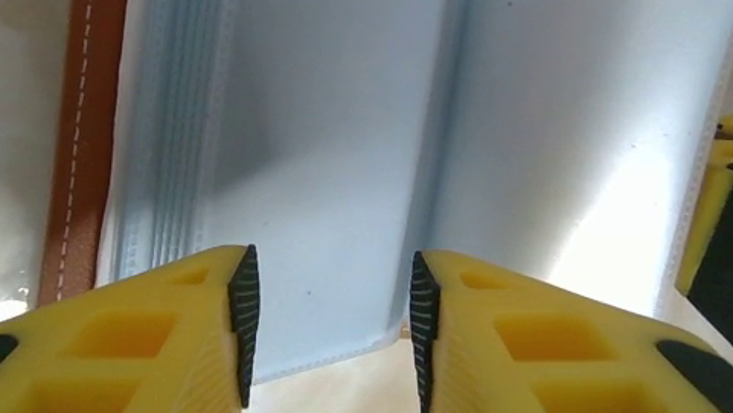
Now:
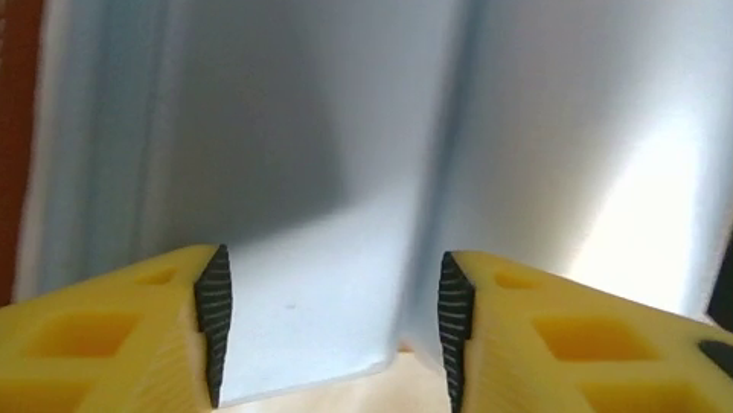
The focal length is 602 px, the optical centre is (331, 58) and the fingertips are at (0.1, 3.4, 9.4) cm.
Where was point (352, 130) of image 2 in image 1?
[352, 140]
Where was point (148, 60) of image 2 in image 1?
[201, 89]
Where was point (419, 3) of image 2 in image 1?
[407, 31]
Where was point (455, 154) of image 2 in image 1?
[449, 159]
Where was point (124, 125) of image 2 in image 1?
[182, 145]
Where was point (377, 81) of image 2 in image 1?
[372, 98]
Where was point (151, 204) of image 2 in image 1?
[202, 210]
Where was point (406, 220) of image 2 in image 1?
[397, 217]
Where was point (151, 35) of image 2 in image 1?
[203, 69]
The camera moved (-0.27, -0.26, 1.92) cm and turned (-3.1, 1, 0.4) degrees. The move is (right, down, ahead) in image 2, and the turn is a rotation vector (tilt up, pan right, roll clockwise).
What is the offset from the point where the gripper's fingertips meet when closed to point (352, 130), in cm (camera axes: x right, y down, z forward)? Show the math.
In image 1: (352, 140)
Lens distortion: small
With the camera's turn undone = (352, 140) rotated by (3.1, -1, -0.4) degrees = (342, 107)
Shift in y = 107 - 130 = -23 px
Pixels from centre = 107 - 58 = 49 px
Depth = (focal length * move down - pixels from centre * move ahead) / shift = (602 * (-0.26) - 49 * 1.92) / (-23) = (-156.52 - 94.08) / (-23) = -250.6 / (-23) = 10.9 cm
Right of the camera = (x - centre x) * depth / focal length = (352 - 331) * 10.9 / 602 = 0.4 cm
Down from the camera = (y - centre y) * depth / focal length = (130 - 58) * 10.9 / 602 = 1.3 cm
Offset = (right, down, depth) - fingertips = (0.4, 1.3, 10.9) - (0.1, 3.4, 9.4) = (0.3, -2.1, 1.5) cm
Is that point where the fingertips would close? no
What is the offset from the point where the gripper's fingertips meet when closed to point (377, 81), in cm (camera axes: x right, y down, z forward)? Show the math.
In image 1: (372, 98)
Lens distortion: small
With the camera's turn undone = (372, 98) rotated by (3.1, -1, -0.4) degrees = (362, 65)
Shift in y = 65 - 81 = -16 px
Pixels from centre = 65 - 58 = 7 px
Depth = (focal length * move down - pixels from centre * move ahead) / shift = (602 * (-0.26) - 7 * 1.92) / (-16) = (-156.52 - 13.44) / (-16) = -169.96 / (-16) = 10.6 cm
Right of the camera = (x - centre x) * depth / focal length = (377 - 331) * 10.6 / 602 = 0.8 cm
Down from the camera = (y - centre y) * depth / focal length = (81 - 58) * 10.6 / 602 = 0.4 cm
Offset = (right, down, depth) - fingertips = (0.8, 0.4, 10.6) - (0.1, 3.4, 9.4) = (0.7, -3.0, 1.2) cm
Is that point where the fingertips would close? no
